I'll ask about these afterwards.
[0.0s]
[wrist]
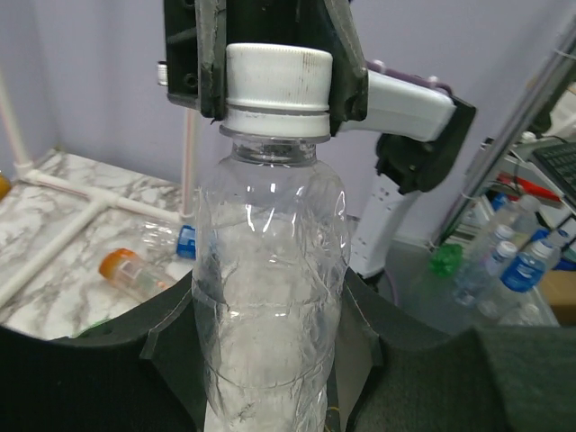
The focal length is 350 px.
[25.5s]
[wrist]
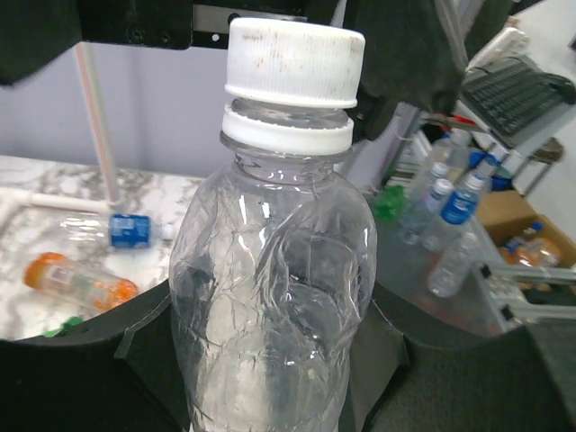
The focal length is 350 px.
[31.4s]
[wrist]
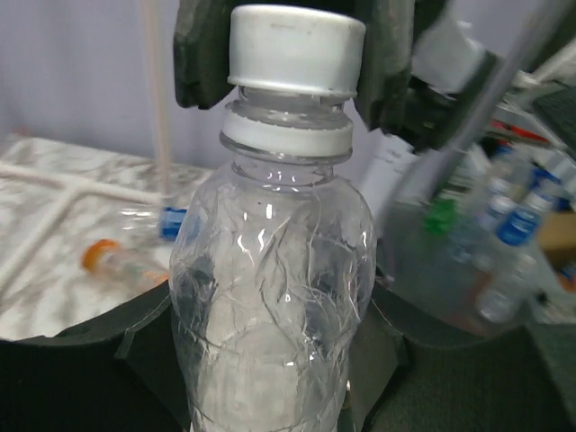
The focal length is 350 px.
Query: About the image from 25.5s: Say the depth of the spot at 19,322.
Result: 0.55 m
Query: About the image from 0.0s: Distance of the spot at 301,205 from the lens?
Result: 0.10 m
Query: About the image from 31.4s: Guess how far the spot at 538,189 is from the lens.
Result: 0.71 m
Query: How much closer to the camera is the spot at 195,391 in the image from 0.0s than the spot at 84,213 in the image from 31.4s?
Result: 0.61 m
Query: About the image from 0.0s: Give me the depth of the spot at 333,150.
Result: 0.86 m
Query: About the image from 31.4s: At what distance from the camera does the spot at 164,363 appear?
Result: 0.09 m
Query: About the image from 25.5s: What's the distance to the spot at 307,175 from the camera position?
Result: 0.08 m
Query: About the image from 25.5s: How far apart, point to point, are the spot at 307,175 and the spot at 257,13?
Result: 0.11 m
